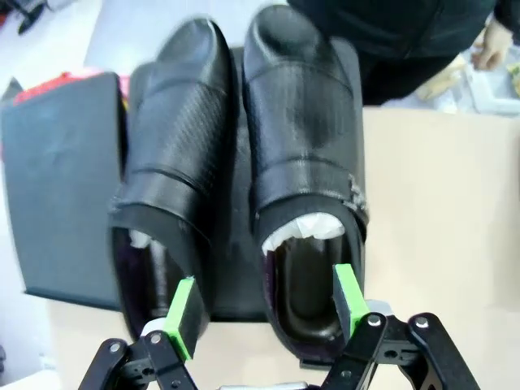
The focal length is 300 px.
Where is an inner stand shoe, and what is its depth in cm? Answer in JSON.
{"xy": [181, 93], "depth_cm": 20.3}
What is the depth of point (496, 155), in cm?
31.1
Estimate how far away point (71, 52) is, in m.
1.623
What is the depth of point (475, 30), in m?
0.335
